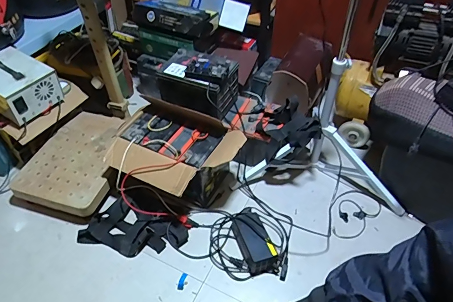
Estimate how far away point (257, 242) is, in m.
1.040
